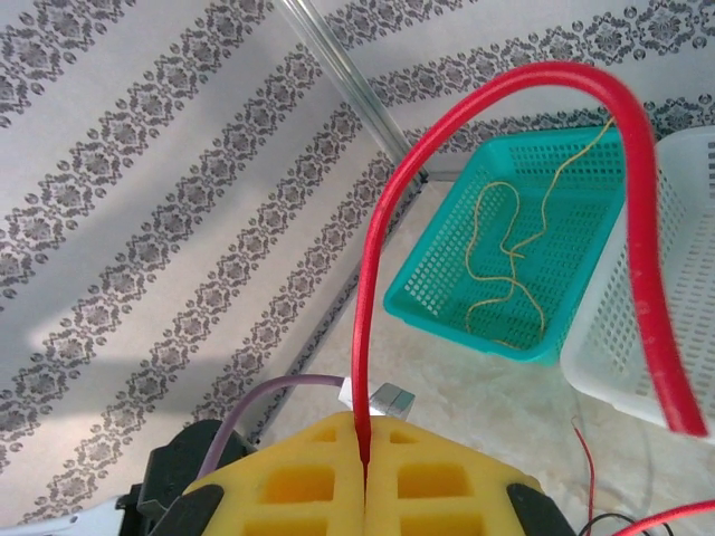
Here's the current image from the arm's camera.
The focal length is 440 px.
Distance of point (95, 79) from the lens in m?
0.603

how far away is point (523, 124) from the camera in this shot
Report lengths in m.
0.725

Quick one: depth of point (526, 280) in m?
0.643

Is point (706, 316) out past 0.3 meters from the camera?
yes

